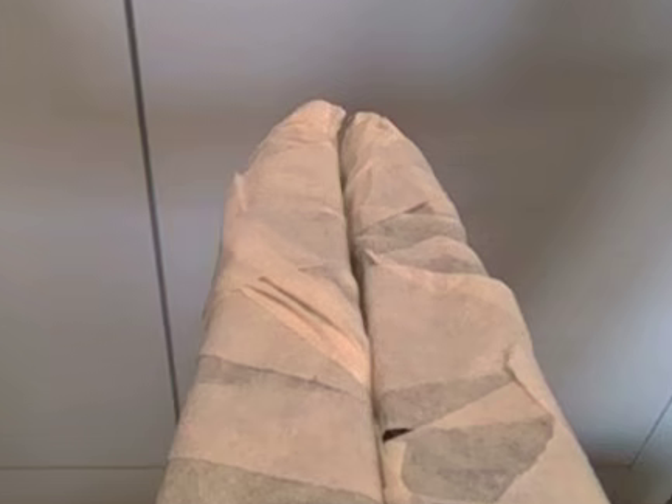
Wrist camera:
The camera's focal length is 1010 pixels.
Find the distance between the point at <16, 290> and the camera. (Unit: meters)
About 0.744 m.

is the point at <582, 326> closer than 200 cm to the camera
yes

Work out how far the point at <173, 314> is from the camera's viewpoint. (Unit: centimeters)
That's 78.8 cm.

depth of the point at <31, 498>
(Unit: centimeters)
Looks like 103.0 cm.

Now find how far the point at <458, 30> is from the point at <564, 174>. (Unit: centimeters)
Around 16.1 cm, point to point.

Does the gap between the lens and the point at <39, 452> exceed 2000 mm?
no

